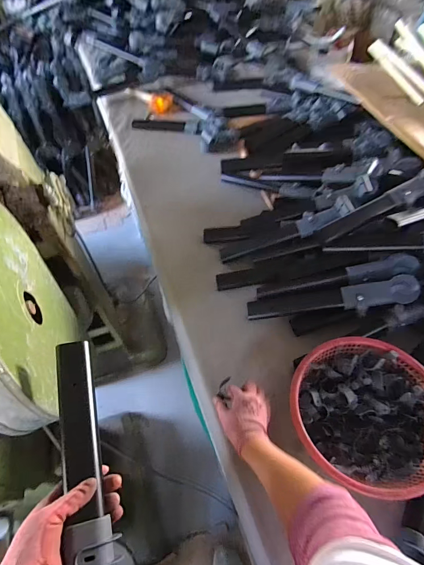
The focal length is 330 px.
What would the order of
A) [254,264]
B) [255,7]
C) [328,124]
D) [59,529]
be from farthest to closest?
1. [255,7]
2. [328,124]
3. [254,264]
4. [59,529]

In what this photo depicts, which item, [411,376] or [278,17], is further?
[278,17]

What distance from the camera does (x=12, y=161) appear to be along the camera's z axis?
2.631ft

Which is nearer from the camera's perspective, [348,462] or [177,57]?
[348,462]

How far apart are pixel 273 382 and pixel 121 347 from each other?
90.5cm

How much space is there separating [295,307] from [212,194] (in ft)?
1.802

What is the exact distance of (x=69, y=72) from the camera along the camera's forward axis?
2036mm

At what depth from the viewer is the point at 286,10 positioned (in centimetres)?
185.0

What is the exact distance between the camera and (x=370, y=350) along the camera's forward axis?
68.0cm

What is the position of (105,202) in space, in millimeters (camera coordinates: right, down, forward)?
(-734, -536, 2350)

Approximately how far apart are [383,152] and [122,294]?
1291 millimetres

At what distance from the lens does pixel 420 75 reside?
138.1cm

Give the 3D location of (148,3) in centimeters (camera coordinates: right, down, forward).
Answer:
(-30.9, -136.9, 177.7)

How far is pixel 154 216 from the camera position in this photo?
1.109m

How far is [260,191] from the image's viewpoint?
3.854ft

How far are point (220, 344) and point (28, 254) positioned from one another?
0.461 m

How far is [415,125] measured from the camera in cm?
121.4

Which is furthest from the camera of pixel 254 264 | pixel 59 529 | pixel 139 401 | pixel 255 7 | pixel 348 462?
pixel 255 7

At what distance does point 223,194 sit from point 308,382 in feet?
2.422

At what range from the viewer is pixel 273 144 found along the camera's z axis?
52.01 inches

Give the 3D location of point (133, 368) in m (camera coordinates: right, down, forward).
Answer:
(-0.364, 0.418, 1.509)

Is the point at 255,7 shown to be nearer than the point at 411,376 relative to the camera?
No

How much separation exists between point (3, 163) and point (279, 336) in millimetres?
760
